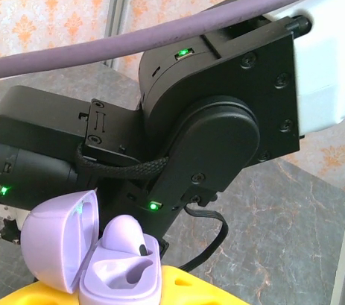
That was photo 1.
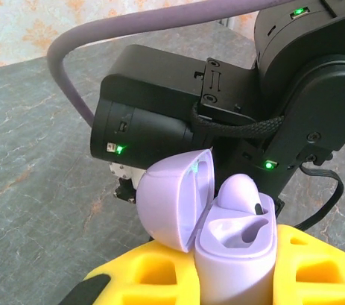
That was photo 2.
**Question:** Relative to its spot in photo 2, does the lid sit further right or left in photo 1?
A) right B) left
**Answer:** B

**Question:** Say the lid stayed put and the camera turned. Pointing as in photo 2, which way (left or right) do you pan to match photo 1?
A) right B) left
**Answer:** A

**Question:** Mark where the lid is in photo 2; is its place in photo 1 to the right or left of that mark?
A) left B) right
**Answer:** A

